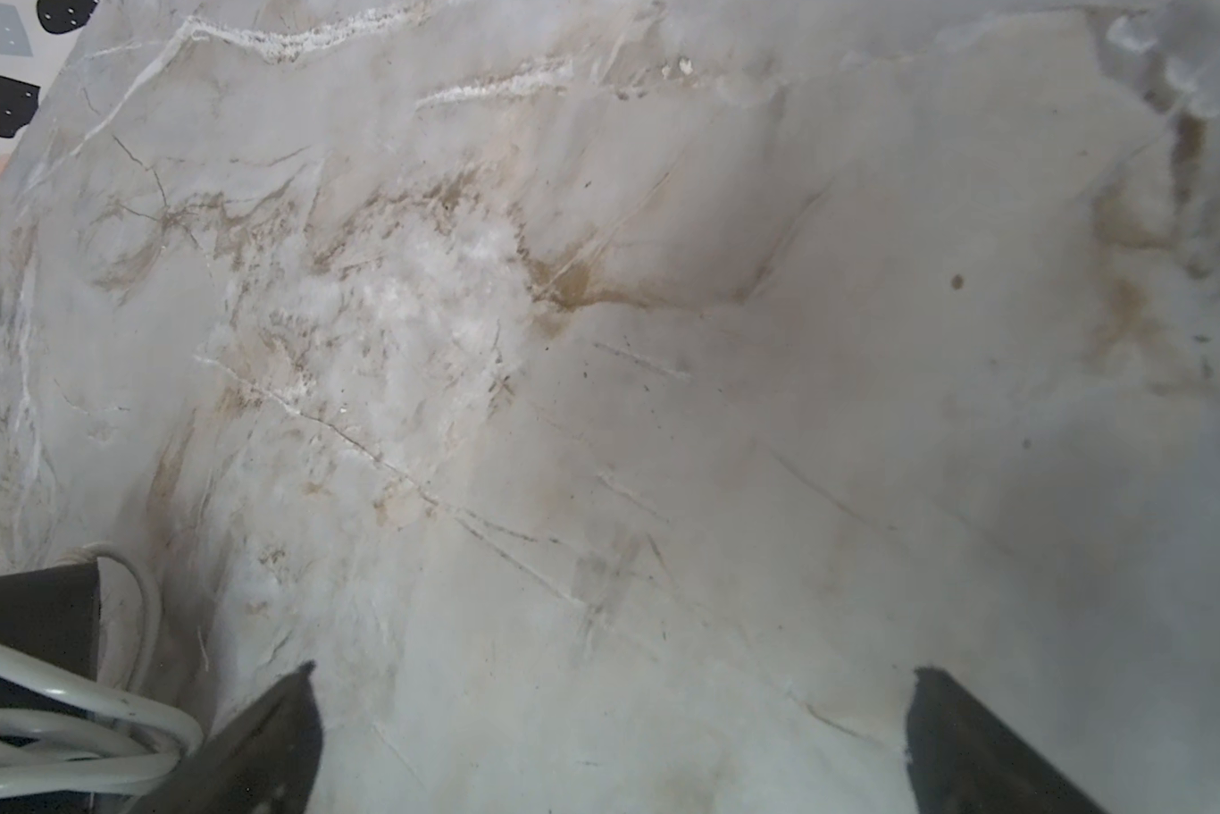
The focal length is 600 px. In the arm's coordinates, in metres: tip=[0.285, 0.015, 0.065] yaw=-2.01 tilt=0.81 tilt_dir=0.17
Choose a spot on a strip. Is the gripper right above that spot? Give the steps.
Strip: pixel (40, 617)
Going straight down, the gripper lands at: (736, 633)
Offset right in the picture ~ -0.245 m
Offset up in the picture ~ -0.015 m, ignoring height (the point only appears above the landing spot because of the viewpoint)
Picture right, in the arm's axes = (cos(yaw), sin(yaw)) = (cos(-2.01), sin(-2.01)) = (-0.425, -0.905)
Picture up, in the arm's axes = (-sin(yaw), cos(yaw)) = (0.905, -0.425)
Move = offset right * picture right + offset up * picture up = -0.245 * (-0.425, -0.905) + (-0.015) * (0.905, -0.425) = (0.091, 0.228) m
Goal = tip + move = (0.285, 0.015) + (0.091, 0.228) = (0.376, 0.243) m
Length of the move = sqrt(0.091**2 + 0.228**2) = 0.245 m
Lined up (within 0.02 m)? 0.245 >= 0.02, so no
